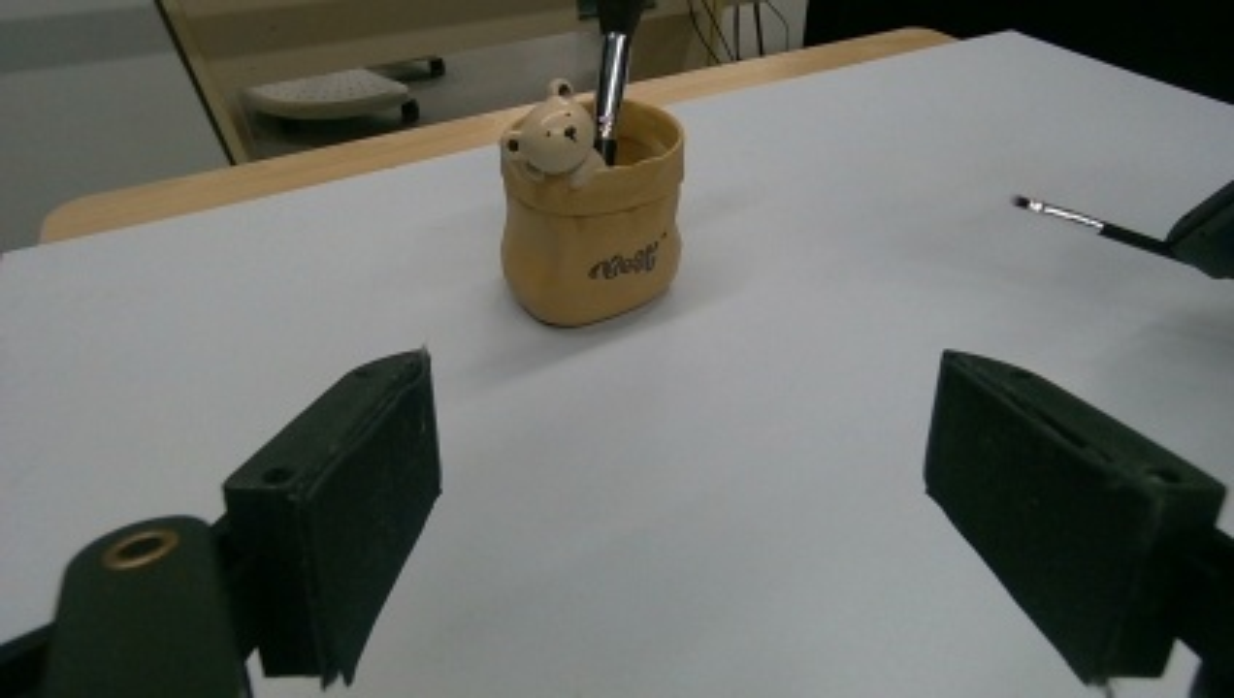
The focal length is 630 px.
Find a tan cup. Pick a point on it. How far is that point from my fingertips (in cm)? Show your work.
Where the fingertips would meet: at (671, 390), depth: about 11.4 cm
Tan cup: at (592, 239), depth: about 26.3 cm
Forward = object depth - fingertip depth = 26.3 - 11.4 = 14.9 cm
Right of the fingertips: about -2.0 cm
Down from the fingertips: about -5.3 cm
Total distance = sqrt(forward^2 + right^2 + down^2) = sqrt(14.9^2 + (-2.0)^2 + (-5.3)^2) = 15.9 cm
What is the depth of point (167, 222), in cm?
35.8
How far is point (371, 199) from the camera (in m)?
0.38
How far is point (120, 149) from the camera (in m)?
1.18
